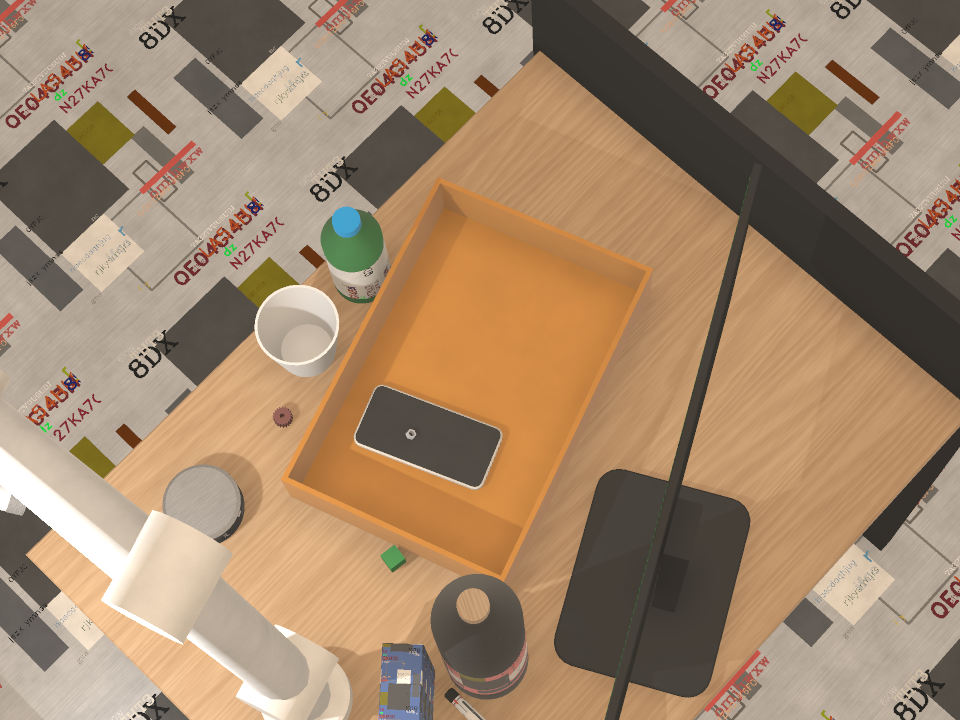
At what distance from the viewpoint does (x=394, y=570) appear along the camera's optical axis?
81.37 inches

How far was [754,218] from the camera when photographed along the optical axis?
7.039ft

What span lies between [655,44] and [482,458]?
3.743 feet

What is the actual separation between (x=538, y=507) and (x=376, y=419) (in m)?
0.222

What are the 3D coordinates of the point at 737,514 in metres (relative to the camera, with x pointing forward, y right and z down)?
(2.061, 0.276, 0.166)

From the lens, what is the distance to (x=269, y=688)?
5.863 feet

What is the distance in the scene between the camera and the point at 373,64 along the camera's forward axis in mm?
3032

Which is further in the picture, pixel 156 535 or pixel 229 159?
pixel 229 159

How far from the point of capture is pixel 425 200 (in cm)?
219.9

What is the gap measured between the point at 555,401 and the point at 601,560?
186 millimetres

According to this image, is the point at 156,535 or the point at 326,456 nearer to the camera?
the point at 156,535

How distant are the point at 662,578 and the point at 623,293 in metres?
0.393

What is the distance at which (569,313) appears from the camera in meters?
2.146

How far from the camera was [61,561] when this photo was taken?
6.854ft

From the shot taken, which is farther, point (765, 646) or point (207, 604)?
point (765, 646)

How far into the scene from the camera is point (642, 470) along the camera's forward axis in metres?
2.091

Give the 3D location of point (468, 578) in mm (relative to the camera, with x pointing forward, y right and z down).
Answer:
(1816, -11, 207)
